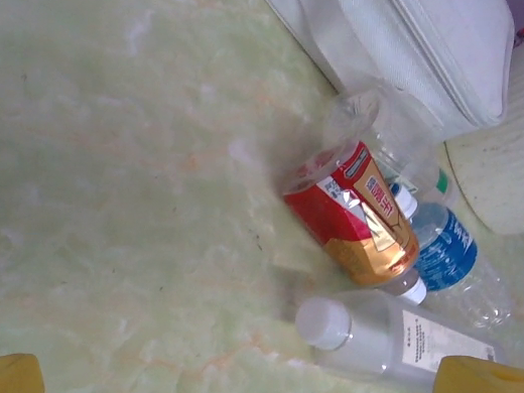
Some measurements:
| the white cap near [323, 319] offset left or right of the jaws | Right: 2 inches |
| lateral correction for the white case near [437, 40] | Right |
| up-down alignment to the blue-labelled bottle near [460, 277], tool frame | Down: 5 inches |
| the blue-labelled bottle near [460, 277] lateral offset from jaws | Right: 7 inches |
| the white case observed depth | 11 inches |
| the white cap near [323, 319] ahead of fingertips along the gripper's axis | 4 inches |
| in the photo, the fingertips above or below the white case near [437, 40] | Below |
